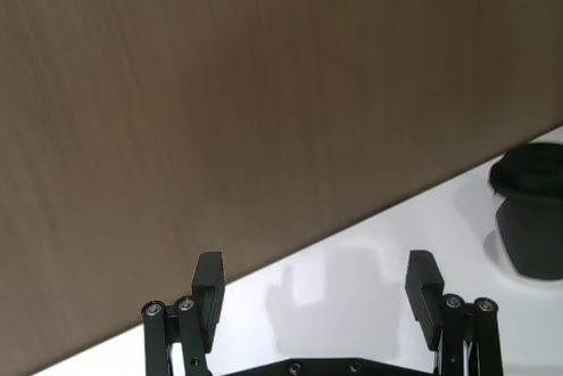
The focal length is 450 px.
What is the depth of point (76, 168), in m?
0.317
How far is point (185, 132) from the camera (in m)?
0.358
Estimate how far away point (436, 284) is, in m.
0.148
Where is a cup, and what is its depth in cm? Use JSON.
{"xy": [552, 188], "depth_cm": 33.5}
